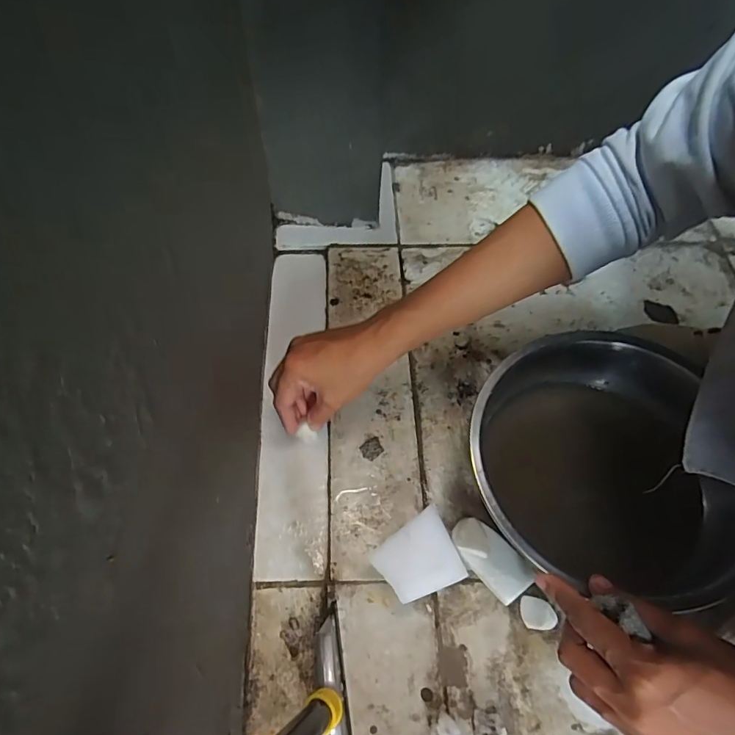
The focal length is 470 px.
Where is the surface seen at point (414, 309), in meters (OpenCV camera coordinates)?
(0.037, -0.043, 0.400)

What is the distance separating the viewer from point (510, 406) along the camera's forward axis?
480mm

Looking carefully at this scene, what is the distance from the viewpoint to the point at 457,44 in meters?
0.584

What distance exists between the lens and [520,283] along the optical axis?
39.1 cm

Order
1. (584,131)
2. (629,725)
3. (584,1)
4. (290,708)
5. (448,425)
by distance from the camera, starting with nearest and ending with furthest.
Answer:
(629,725) → (290,708) → (448,425) → (584,1) → (584,131)

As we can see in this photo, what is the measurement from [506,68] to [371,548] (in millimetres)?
569

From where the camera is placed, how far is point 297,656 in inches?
14.22

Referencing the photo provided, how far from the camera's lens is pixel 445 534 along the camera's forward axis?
0.392 m

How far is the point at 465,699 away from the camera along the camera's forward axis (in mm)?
344

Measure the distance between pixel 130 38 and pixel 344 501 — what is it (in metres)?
0.428

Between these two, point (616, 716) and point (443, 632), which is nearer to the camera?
point (616, 716)

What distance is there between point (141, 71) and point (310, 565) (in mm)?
463

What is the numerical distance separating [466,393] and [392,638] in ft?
0.823

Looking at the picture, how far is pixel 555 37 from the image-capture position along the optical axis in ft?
1.988

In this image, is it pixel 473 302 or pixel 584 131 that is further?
pixel 584 131

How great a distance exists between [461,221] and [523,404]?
0.278 metres

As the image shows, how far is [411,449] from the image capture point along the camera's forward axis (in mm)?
463

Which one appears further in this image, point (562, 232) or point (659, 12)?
point (659, 12)

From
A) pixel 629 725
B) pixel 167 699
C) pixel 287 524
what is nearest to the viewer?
pixel 167 699

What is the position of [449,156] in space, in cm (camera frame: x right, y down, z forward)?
(10.9, -27.7, 69.8)

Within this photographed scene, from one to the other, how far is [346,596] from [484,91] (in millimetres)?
603

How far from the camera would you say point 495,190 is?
67.6 cm

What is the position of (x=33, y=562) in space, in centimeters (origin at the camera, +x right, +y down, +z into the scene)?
(-9.0, 5.3, 11.7)
